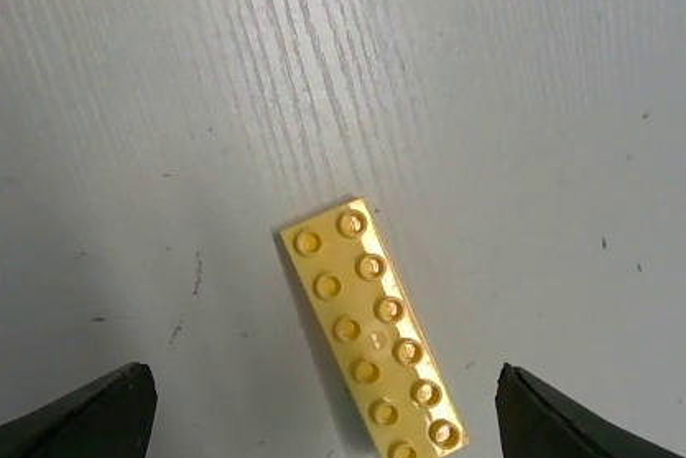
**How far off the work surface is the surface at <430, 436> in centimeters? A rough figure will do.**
4 cm.

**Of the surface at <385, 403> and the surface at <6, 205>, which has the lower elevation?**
The surface at <6, 205>.

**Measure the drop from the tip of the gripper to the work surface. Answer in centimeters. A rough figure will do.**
9 cm.

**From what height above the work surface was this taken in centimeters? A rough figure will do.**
22 cm.

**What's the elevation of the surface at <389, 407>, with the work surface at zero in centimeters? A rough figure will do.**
3 cm.

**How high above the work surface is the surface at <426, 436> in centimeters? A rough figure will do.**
4 cm.

